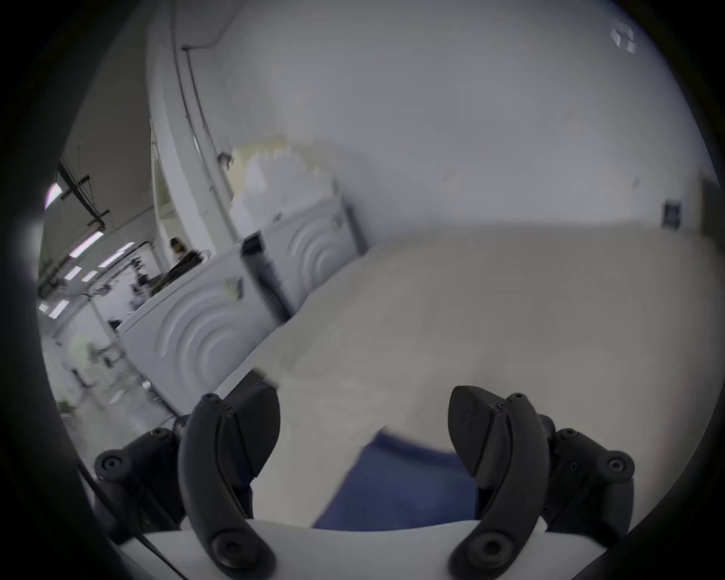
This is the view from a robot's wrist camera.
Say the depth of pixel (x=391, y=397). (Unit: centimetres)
Close to 35.7 centimeters.
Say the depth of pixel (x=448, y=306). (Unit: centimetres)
Close to 51.7 centimeters.
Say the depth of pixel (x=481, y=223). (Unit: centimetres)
Close to 91.6 centimeters.
